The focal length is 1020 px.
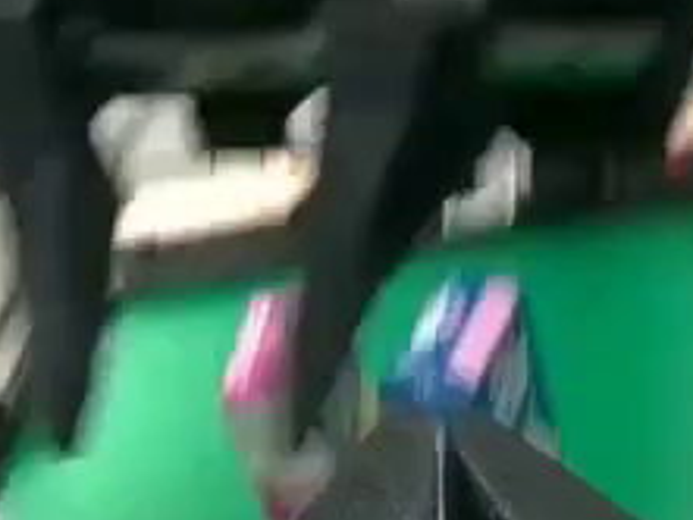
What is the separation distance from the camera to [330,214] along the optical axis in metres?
0.172

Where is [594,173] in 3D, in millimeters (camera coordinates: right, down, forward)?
(170, -59, 700)

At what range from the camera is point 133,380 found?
2.190 ft

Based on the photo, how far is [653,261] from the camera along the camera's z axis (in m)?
0.625

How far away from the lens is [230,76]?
20.1 cm

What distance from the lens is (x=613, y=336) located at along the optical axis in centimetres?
57.4

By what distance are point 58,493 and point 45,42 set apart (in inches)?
17.86

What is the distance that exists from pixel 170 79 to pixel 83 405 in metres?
0.067

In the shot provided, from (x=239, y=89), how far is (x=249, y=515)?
1.204ft

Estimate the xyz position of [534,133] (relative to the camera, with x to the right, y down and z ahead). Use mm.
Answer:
(40, -27, 215)

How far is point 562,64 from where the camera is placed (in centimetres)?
19.2

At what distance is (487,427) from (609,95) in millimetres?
119

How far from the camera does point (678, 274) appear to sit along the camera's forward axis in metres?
0.606

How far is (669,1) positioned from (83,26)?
11.0 centimetres

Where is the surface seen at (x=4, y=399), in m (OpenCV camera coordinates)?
(-0.220, 0.090, 0.652)

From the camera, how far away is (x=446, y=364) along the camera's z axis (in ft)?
1.259

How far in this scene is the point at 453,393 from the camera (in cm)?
37.8
